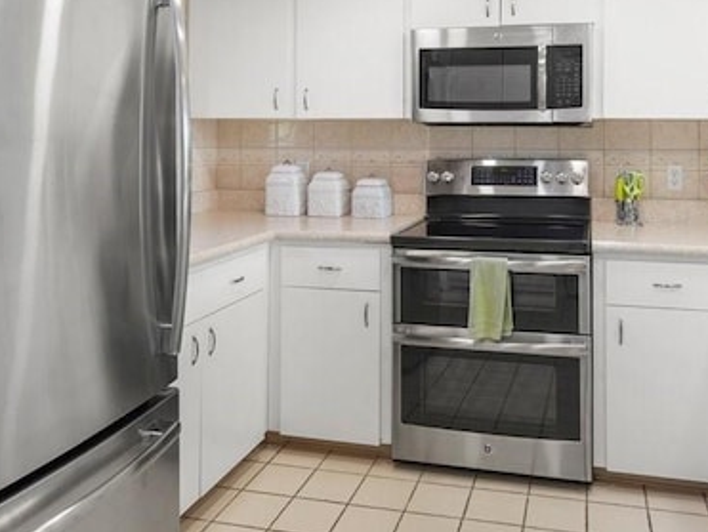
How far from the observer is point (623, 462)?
268cm

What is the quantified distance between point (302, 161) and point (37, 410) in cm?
253

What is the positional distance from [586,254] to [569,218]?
22.5 inches

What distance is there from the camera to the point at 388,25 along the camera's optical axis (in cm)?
318

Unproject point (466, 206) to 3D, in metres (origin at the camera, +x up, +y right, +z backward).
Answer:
(0.26, 0.50, -3.34)

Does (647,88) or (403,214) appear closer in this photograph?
(647,88)

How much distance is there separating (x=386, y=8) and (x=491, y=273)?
4.01 ft

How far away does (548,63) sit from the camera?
9.52ft

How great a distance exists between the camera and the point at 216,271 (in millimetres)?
2585

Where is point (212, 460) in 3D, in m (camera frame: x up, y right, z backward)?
(-0.65, -0.47, -2.60)

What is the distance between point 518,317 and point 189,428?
1.19 metres

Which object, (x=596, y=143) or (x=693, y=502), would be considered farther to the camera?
(x=596, y=143)

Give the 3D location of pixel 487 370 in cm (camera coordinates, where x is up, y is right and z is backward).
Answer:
(-39, 50, -280)

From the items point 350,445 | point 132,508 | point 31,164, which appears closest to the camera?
point 31,164

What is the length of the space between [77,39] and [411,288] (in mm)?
1748

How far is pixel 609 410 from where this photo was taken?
2.68 metres

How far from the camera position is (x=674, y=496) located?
103 inches

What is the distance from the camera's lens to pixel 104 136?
1.41 m

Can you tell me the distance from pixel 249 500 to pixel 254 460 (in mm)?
364

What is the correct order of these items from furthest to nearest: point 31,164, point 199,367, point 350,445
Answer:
point 350,445 > point 199,367 > point 31,164

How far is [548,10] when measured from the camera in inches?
116

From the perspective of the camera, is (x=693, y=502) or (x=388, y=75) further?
(x=388, y=75)

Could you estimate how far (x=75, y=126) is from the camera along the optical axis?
1340mm
